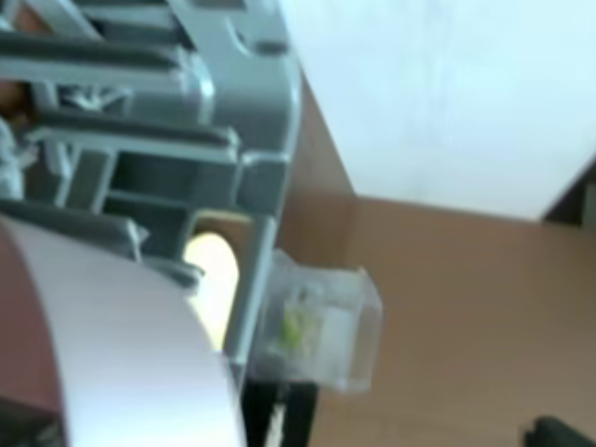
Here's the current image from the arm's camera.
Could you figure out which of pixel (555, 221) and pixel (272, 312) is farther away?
pixel (555, 221)
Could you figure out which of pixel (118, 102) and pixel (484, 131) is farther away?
pixel (484, 131)
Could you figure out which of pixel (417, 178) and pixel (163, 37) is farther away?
pixel (417, 178)
